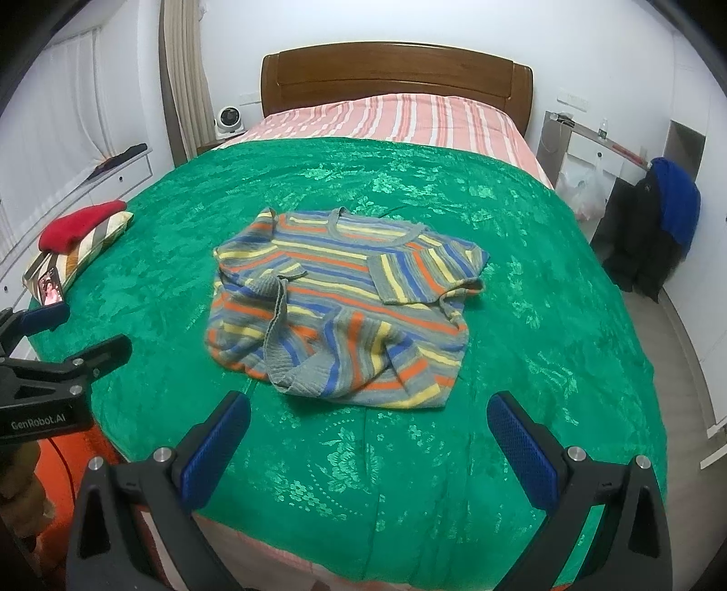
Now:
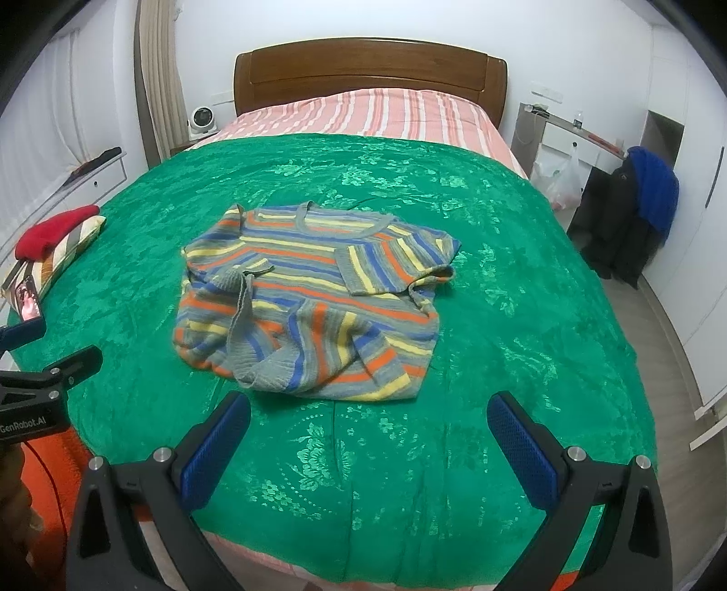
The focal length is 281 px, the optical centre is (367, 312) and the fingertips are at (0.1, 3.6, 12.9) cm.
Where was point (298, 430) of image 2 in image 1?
[329, 434]
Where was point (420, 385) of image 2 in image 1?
[448, 395]
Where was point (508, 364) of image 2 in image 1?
[531, 376]
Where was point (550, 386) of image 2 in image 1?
[570, 399]
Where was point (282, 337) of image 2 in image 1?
[317, 343]
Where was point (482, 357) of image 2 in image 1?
[507, 369]
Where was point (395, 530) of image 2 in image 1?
[416, 533]
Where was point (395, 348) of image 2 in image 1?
[426, 358]
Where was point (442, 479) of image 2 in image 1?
[464, 485]
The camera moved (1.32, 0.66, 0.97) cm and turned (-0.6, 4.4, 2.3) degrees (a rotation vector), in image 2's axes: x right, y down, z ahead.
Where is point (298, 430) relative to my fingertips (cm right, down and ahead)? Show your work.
In image 1: (329, 434)
Lens distortion: too large to triangulate
Depth by eye: about 24.1 cm
Right of the camera: about -6.5 cm
Down from the camera: about 11.0 cm
From the fingertips = (right, down, depth) - fingertips = (-6.5, 11.0, 24.1) - (0.1, 3.6, 12.9) = (-6.6, 7.4, 11.2) cm
Between the fingers? no
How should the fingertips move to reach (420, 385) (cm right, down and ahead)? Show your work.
In image 1: (448, 395)
Lens distortion: small
With the camera's turn undone = (448, 395) rotated by (0.6, -4.4, -2.3) degrees = (428, 387)
Parallax in x = 428 - 420 = 8 px, too small to triangulate
Depth by eye: about 26.7 cm
Right of the camera: about 5.2 cm
Down from the camera: about 7.2 cm
From the fingertips = (right, down, depth) - fingertips = (5.2, 7.2, 26.7) - (0.1, 3.6, 12.9) = (5.1, 3.6, 13.8) cm
Between the fingers? no
